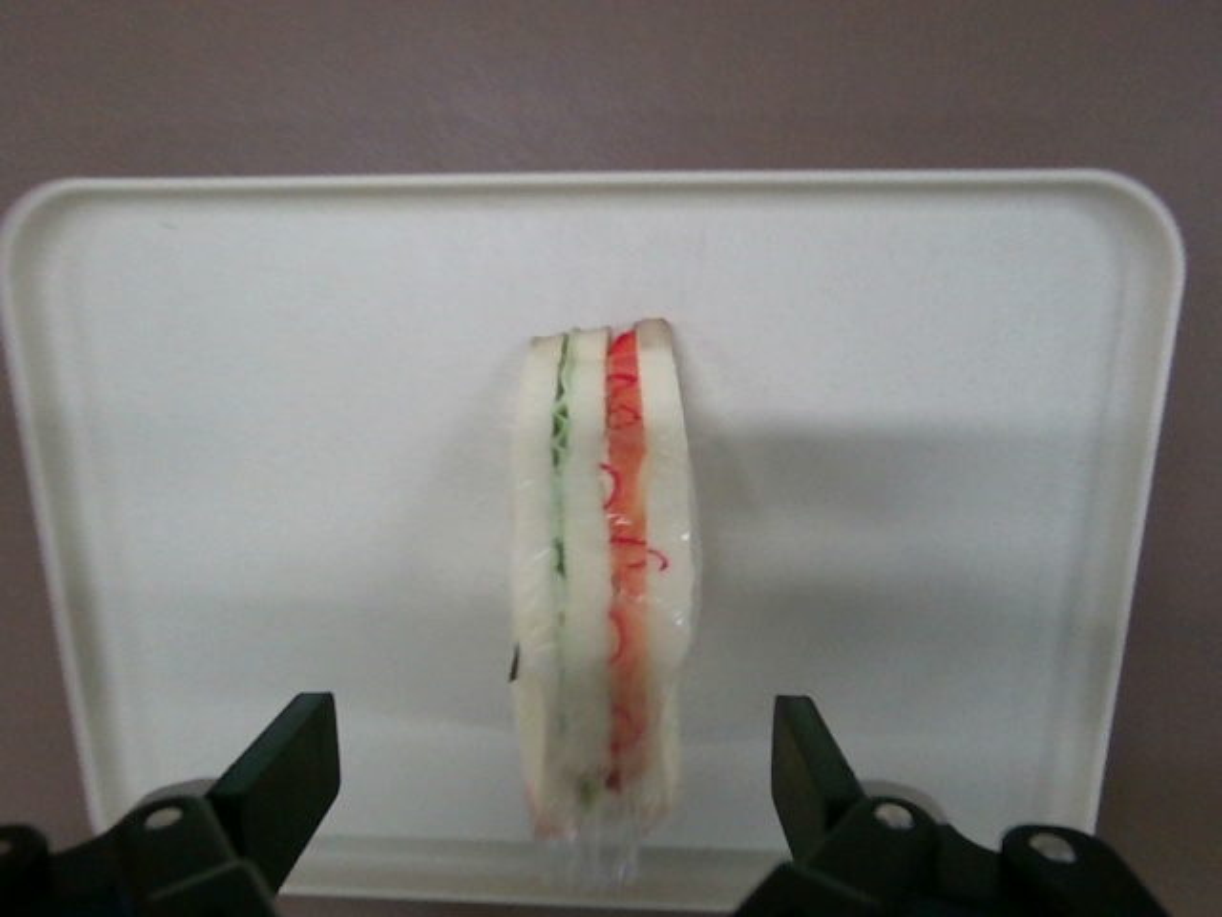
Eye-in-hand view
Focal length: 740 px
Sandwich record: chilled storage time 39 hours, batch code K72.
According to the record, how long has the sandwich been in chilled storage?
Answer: 39 hours
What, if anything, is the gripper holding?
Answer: The gripper is not holding anything.
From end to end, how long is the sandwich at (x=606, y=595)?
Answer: It comes to about 151 millimeters.
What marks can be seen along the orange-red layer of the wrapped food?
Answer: It has thin, curved red squiggles along it.
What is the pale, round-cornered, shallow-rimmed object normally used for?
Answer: Carrying or holding items
